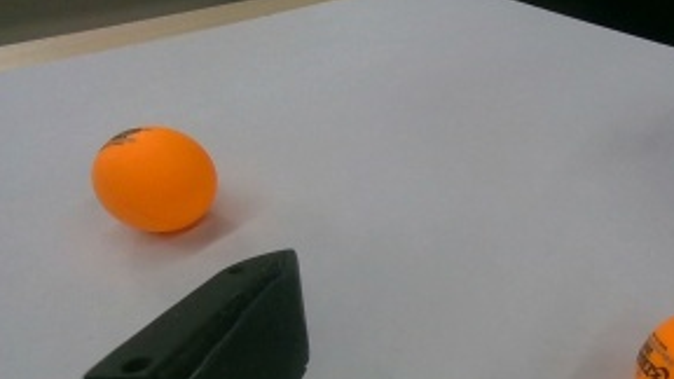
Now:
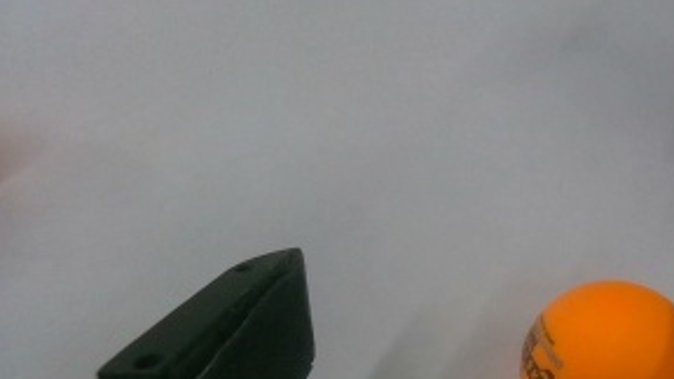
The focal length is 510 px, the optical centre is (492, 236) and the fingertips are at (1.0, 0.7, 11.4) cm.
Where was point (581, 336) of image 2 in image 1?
out of view
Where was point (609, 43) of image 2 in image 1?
out of view
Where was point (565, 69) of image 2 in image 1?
[644, 162]
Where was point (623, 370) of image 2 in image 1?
out of view
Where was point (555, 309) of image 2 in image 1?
[665, 327]
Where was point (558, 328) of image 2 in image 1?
[669, 338]
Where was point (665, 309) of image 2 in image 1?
out of view
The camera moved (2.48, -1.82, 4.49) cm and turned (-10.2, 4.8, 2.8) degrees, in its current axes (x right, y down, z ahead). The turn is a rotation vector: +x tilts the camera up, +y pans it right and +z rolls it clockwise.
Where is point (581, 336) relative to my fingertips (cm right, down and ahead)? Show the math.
In image 1: out of view, so can't triangulate
Depth by eye ≈ 10.0 cm
Right of the camera = (x - centre x) · depth / focal length = (581 - 492) · 10.0 / 510 = 1.7 cm
Down from the camera = (y - centre y) · depth / focal length = (336 - 236) · 10.0 / 510 = 2.0 cm
Offset = (right, down, depth) - fingertips = (1.7, 2.0, 10.0) - (1.0, 0.7, 11.4) = (0.7, 1.3, -1.4) cm
Would the fingertips close on that exact spot? yes
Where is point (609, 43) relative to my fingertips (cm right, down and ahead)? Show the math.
In image 1: out of view, so can't triangulate
Depth by eye ≈ 25.0 cm
Right of the camera = (x - centre x) · depth / focal length = (609 - 492) · 25.0 / 510 = 5.7 cm
Down from the camera = (y - centre y) · depth / focal length = (43 - 236) · 25.0 / 510 = -9.5 cm
Offset = (right, down, depth) - fingertips = (5.7, -9.5, 25.0) - (1.0, 0.7, 11.4) = (4.7, -10.2, 13.6) cm
Would the fingertips close on that exact spot? no
